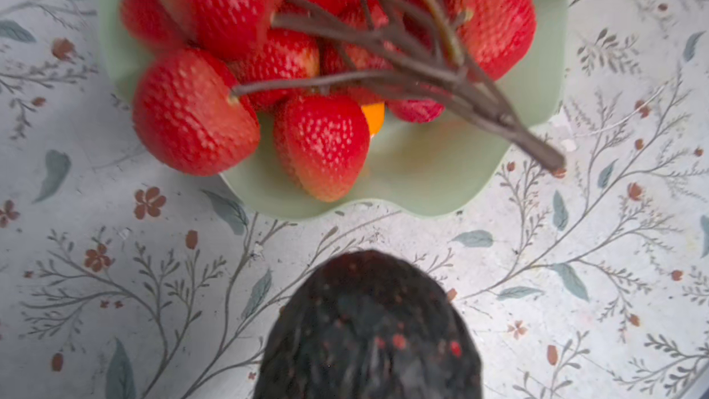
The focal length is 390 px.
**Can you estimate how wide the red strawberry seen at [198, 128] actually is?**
about 0.031 m

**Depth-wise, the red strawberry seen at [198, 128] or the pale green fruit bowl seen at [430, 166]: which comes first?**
the red strawberry

